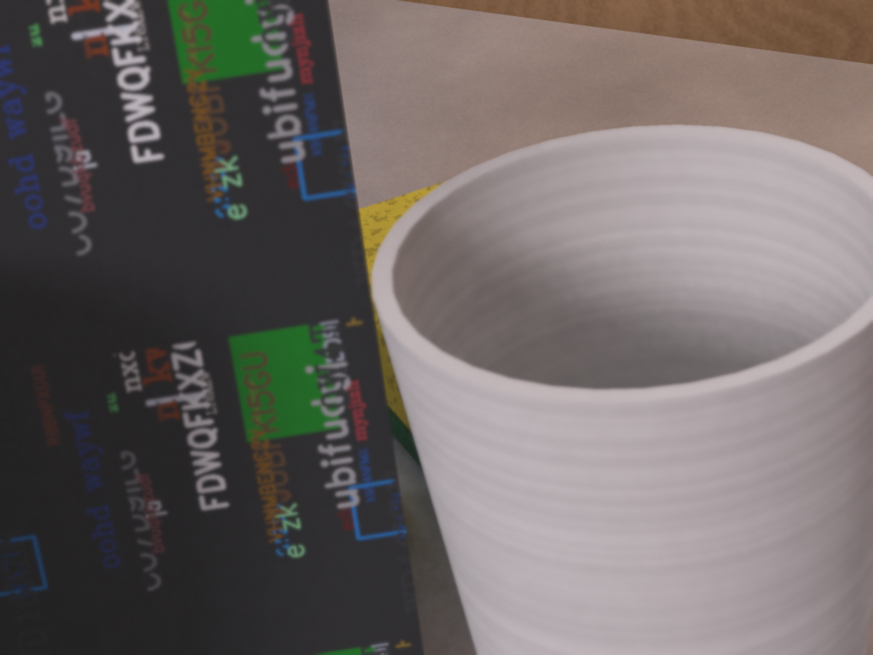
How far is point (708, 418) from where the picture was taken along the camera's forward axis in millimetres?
367

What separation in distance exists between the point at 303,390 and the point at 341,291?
0.02 m

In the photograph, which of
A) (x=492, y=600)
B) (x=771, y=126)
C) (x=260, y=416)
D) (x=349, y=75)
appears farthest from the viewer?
(x=349, y=75)

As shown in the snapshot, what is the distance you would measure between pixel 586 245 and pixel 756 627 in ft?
0.24

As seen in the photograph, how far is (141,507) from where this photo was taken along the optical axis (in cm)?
43.7

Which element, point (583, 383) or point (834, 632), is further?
point (583, 383)

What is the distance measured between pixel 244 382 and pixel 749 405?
3.68 inches

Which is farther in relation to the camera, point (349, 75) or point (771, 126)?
point (349, 75)

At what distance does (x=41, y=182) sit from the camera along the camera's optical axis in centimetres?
40.5

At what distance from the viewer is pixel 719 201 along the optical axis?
42.9cm

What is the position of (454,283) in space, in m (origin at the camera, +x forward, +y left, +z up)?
(0.423, -0.003, 0.007)

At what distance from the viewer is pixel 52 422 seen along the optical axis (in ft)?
1.40

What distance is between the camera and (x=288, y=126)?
40.5 cm

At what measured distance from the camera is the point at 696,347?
44.2 centimetres

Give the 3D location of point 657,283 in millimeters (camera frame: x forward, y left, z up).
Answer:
(438, -36, 7)

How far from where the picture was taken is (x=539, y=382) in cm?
44.0

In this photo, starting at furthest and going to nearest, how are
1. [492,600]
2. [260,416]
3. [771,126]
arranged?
1. [771,126]
2. [260,416]
3. [492,600]

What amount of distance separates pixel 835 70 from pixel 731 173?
0.777 feet

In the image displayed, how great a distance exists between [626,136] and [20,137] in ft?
0.31

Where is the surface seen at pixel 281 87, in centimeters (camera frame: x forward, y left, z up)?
(40.1, 2.3, 3.5)

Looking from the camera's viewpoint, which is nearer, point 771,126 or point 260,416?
point 260,416

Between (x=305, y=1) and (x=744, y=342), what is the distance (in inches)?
3.73

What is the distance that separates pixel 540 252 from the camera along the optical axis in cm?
43.3
